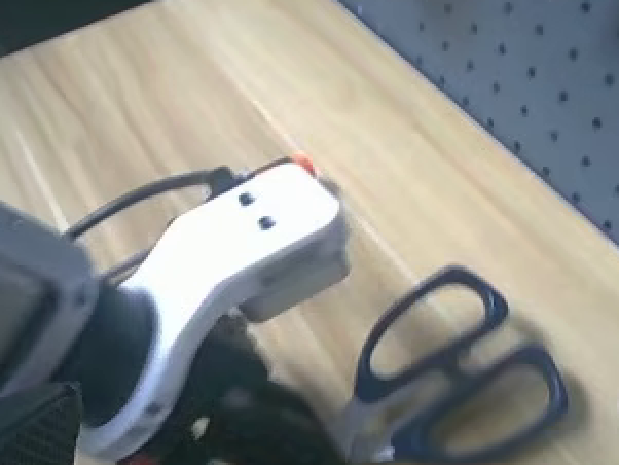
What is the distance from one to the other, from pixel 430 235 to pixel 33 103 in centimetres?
28.8

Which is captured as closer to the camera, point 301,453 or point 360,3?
point 301,453

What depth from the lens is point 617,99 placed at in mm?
373

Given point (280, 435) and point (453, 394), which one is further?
point (453, 394)

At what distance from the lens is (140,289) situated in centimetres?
26.8

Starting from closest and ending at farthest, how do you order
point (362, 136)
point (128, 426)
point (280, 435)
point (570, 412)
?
point (128, 426) → point (280, 435) → point (570, 412) → point (362, 136)

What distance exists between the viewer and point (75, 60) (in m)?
0.57

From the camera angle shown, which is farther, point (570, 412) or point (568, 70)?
point (568, 70)

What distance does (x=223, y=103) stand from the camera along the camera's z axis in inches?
20.07

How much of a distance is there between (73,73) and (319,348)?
300 millimetres

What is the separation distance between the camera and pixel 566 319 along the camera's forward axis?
373 mm

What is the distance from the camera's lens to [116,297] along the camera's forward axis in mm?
260

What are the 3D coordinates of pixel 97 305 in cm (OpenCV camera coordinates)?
(-6.7, 2.3, 25.4)

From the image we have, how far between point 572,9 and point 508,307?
0.14 m

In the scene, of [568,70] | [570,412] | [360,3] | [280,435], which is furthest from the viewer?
[360,3]

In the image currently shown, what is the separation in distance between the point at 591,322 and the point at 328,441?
0.14 metres

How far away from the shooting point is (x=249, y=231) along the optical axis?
26.1 centimetres

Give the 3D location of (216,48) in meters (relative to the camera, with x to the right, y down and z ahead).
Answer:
(-0.061, -0.121, 0.553)

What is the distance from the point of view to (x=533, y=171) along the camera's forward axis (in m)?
0.44

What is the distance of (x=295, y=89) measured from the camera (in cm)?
51.0

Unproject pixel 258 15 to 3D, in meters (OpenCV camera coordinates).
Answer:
(-0.035, -0.147, 0.574)

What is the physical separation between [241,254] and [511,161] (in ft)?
0.78

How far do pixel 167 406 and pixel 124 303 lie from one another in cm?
3.6
